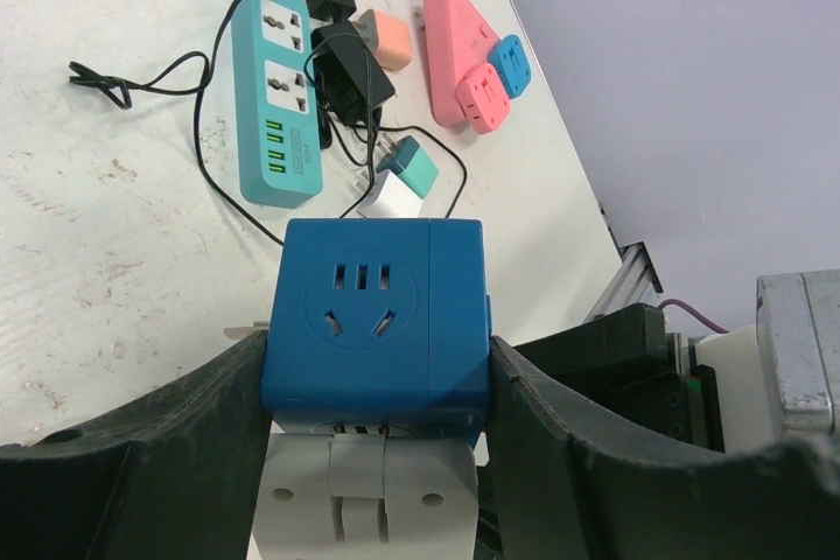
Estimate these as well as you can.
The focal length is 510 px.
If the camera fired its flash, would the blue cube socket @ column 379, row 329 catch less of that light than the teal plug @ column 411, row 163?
no
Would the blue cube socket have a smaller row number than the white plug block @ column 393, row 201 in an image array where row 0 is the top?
no
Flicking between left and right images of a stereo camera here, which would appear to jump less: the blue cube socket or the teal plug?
the teal plug
